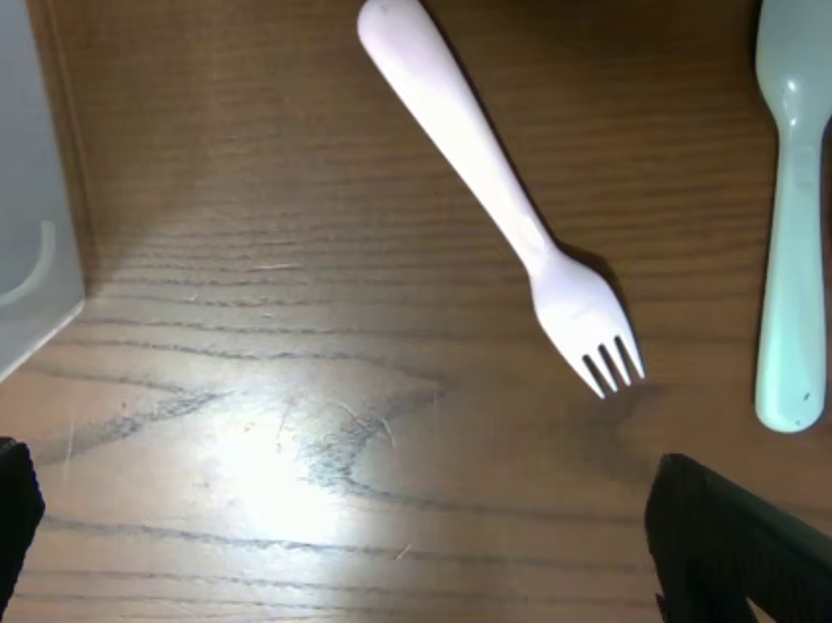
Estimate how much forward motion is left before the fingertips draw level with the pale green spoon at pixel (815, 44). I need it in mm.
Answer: 132 mm
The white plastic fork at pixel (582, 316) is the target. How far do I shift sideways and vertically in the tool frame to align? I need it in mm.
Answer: right 84 mm; down 34 mm
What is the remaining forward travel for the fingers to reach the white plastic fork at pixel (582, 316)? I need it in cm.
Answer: 11.9 cm
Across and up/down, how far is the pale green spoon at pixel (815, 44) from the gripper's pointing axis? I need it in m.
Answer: right 0.145 m; up 0.052 m
